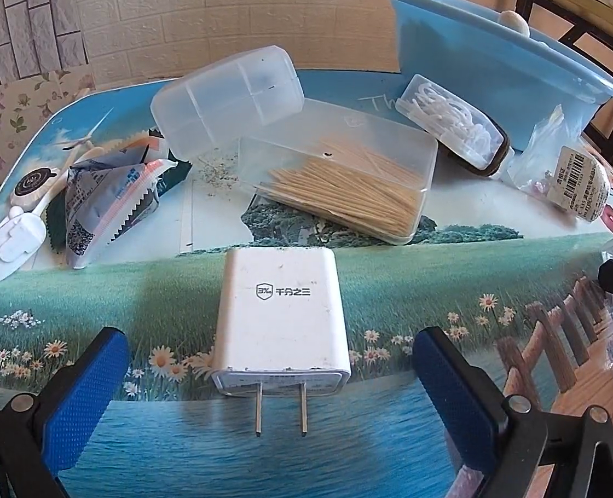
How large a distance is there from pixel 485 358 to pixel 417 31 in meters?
0.222

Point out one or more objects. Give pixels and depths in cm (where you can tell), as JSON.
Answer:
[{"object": "floss pick box", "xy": [454, 126], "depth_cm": 15.2}, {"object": "toothpick box", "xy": [339, 191], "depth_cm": 15.6}, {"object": "picture-printed table", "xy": [213, 470], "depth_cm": 8.5}, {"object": "labelled plastic bag", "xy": [580, 180]}, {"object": "white charger plug", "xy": [282, 322], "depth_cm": 9.4}, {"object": "clear compartment box", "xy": [224, 108]}]

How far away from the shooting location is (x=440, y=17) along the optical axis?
169mm

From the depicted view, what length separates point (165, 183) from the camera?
0.158m

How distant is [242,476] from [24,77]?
0.973 m

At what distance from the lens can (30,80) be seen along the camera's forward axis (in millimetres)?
556

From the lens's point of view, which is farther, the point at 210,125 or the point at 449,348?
the point at 210,125

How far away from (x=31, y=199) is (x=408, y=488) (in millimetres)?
226

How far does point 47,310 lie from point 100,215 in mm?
50

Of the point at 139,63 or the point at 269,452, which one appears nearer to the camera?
the point at 269,452

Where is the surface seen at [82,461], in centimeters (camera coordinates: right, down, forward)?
(-7.2, 7.3, 7.7)

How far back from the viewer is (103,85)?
0.643 meters

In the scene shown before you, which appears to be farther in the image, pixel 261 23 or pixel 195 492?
pixel 261 23

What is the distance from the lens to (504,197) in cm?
18.6

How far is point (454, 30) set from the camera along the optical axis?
6.68 inches

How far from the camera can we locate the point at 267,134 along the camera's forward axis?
0.491 ft

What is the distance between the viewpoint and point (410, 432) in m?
0.098

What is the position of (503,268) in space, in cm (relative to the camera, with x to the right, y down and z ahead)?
(10.0, 1.1, 14.8)
